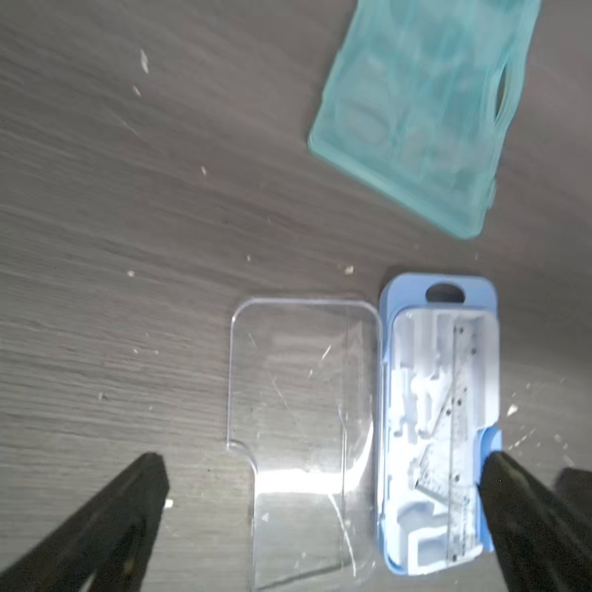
left or right of the jaws: the light-blue plastic ruler-set tray at (398, 291)
Format: JSON
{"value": "right"}

How far must you still advance to be level with the light-blue plastic ruler-set tray at (398, 291) in centimetres? Format: JSON
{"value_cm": 15.6}

